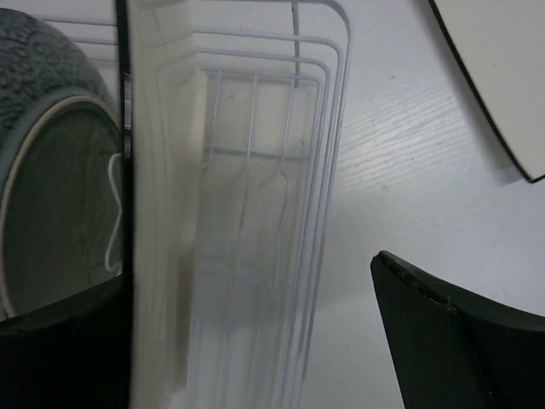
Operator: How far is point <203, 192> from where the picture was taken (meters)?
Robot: 0.304 m
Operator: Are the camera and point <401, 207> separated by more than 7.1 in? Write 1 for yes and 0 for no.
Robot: 1
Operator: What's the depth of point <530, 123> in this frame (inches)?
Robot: 10.3 in
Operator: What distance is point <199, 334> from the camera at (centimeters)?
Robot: 31.9 cm
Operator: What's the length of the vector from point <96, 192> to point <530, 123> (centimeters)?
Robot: 32.6 cm
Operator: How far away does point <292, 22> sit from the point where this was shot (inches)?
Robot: 11.0 in
